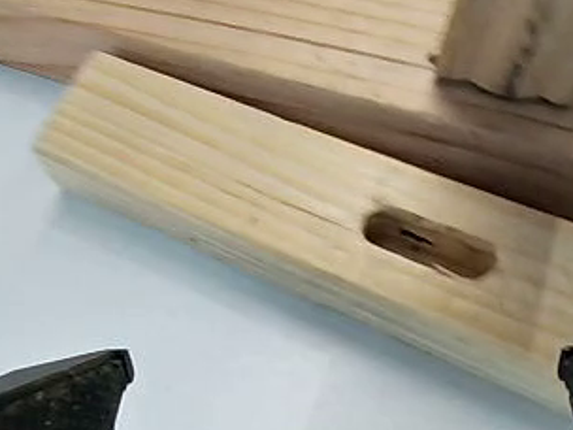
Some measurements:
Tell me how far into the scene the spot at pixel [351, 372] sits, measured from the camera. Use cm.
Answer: 13.1
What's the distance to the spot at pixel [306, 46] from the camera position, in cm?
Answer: 16.6
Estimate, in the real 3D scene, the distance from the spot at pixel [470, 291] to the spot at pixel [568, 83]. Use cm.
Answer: 5.4
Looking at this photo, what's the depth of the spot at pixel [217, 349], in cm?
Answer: 13.9
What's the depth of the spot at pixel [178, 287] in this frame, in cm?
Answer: 15.2
